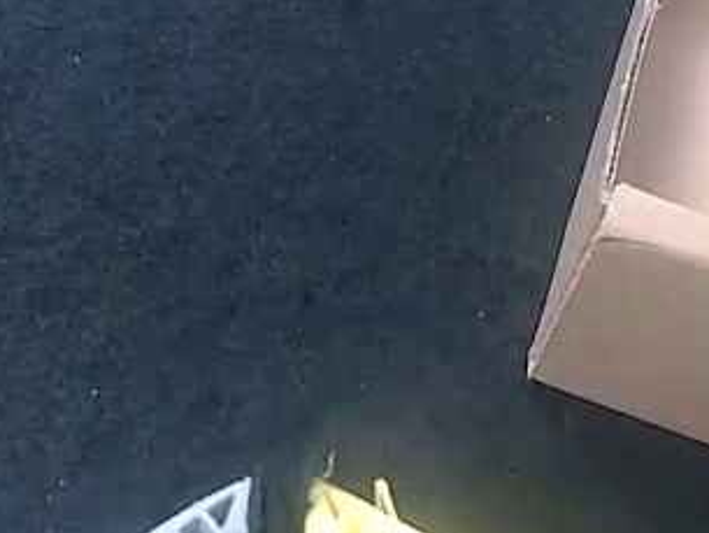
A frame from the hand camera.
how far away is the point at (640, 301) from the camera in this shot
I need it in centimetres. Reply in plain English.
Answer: Looks like 16.7 cm.
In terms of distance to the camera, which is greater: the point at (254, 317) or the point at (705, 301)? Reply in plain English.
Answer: The point at (254, 317), by depth.
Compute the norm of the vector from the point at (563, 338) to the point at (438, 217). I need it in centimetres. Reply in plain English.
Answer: My estimate is 5.0 cm.
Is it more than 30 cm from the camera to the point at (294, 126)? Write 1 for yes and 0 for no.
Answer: 0
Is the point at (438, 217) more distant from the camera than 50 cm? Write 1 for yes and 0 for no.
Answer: 0
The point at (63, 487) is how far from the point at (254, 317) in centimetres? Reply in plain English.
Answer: Approximately 4.8 cm.
